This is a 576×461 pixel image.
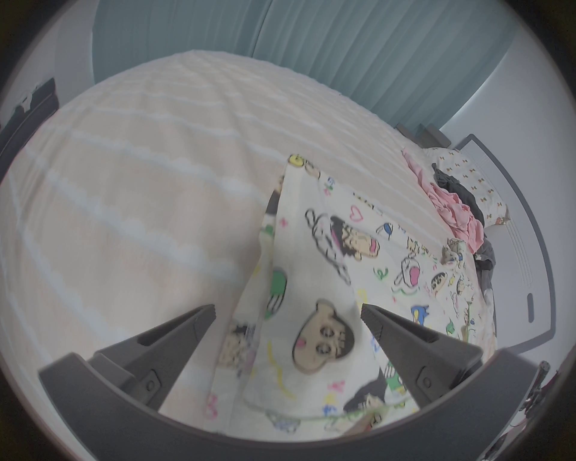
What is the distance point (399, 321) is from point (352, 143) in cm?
35.9

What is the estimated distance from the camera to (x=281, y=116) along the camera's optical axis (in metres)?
0.250

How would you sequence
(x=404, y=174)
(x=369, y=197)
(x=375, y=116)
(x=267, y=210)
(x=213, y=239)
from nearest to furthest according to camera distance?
(x=213, y=239) < (x=267, y=210) < (x=369, y=197) < (x=404, y=174) < (x=375, y=116)

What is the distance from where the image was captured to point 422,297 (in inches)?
6.15

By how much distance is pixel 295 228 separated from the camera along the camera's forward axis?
0.444ft

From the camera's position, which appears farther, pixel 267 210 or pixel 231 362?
pixel 267 210

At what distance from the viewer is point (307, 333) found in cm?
10.1

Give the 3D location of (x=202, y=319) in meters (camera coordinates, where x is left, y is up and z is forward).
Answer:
(0.047, -0.049, 0.073)

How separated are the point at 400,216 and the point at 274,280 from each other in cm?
24.7

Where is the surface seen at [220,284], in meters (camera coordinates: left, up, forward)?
(0.047, -0.038, 0.100)

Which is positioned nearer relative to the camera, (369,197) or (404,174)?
(369,197)

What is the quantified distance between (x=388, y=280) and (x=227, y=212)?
17.9 centimetres

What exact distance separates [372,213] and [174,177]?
225 millimetres

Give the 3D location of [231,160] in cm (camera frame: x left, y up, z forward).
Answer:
(6.1, 7.7, 15.5)

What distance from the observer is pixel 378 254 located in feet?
0.521

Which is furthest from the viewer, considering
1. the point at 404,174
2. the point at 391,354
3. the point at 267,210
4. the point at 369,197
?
the point at 404,174

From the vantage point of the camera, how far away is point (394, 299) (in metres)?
0.141

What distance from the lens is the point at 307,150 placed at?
21.9cm

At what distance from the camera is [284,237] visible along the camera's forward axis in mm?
128

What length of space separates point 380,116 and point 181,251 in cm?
162.0

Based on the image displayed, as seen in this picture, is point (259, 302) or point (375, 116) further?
point (375, 116)

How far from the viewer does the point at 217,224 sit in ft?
0.391

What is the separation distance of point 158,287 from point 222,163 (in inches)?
5.07
